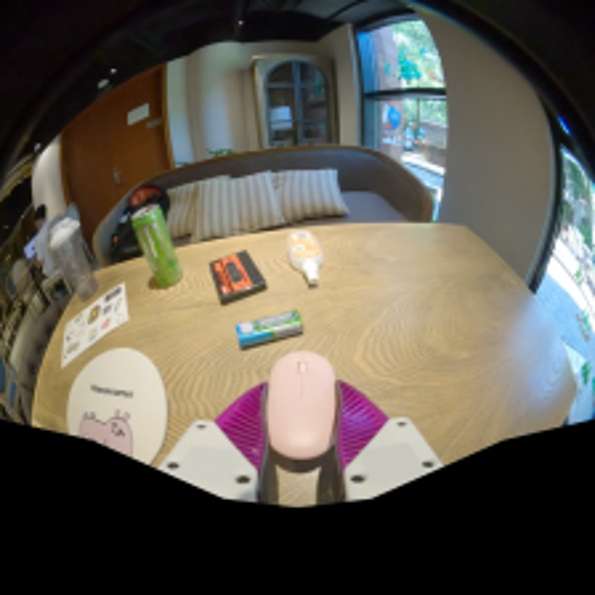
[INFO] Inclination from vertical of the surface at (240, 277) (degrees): 89°
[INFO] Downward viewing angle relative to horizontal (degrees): 42°
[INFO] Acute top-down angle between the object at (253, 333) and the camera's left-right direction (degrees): 16°
